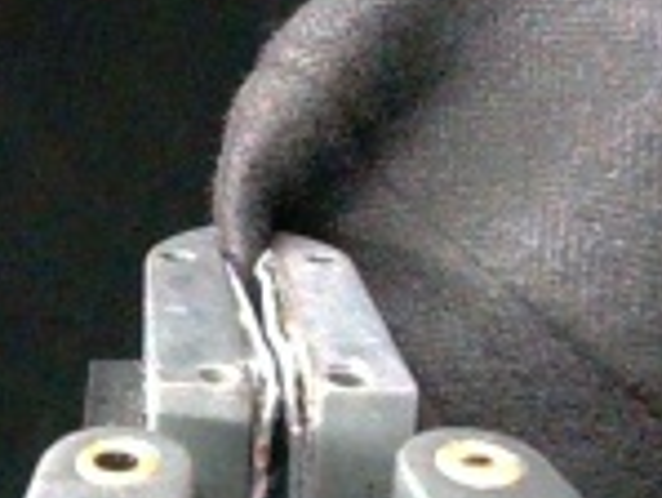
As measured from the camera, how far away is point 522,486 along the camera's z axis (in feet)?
0.249

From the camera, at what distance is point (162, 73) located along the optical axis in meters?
1.378

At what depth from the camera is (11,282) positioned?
4.206 ft

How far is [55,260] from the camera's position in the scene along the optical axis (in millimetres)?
1322

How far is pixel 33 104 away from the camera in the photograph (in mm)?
1257

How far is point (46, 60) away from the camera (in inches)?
49.55

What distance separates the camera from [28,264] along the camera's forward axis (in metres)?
1.296

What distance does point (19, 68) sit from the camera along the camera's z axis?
1236mm

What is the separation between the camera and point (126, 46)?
52.43 inches
